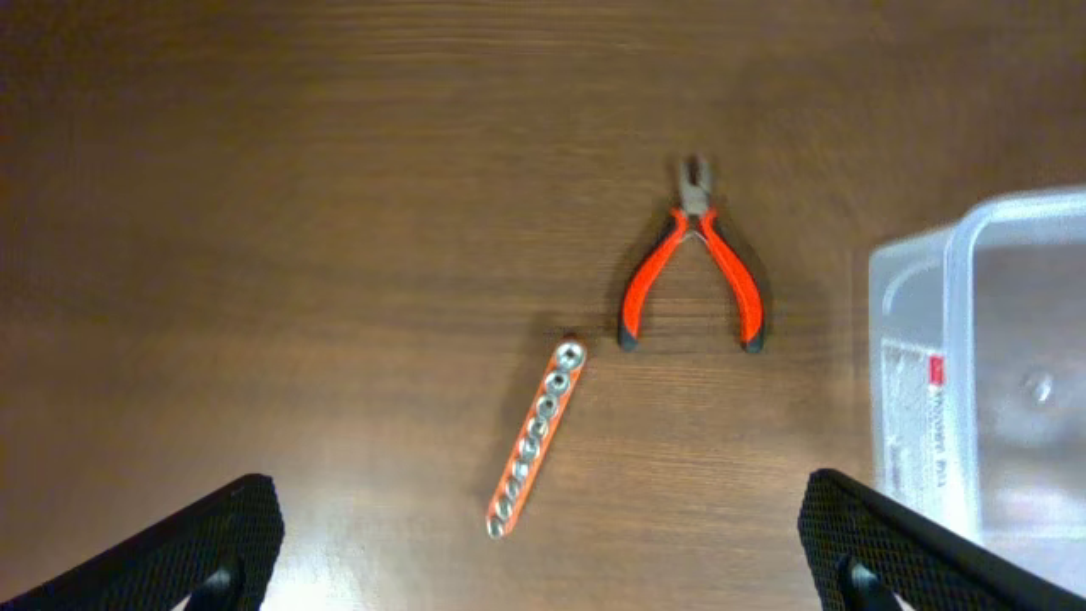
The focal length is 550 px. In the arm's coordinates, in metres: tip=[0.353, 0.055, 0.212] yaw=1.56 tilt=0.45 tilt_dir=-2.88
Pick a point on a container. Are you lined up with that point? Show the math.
Container: pixel (1008, 425)
Spot straight below the gripper: (591, 358)
Gap right in the picture ~ 0.226 m
Gap up in the picture ~ -0.032 m
Picture right, in the arm's axes = (cos(yaw), sin(yaw)) = (cos(1.56), sin(1.56)) = (0.011, 1.000)
Picture up, in the arm's axes = (-sin(yaw), cos(yaw)) = (-1.000, 0.011)
Move = gap right * picture right + gap up * picture up = 0.226 * (0.011, 1.000) + (-0.032) * (-1.000, 0.011) = (0.034, 0.226) m
New position = tip + move = (0.353, 0.055) + (0.034, 0.226) = (0.387, 0.281) m
Length of the move = sqrt(0.034**2 + 0.226**2) = 0.229 m
Lined up (within 0.02 m)? 0.229 >= 0.02, so no
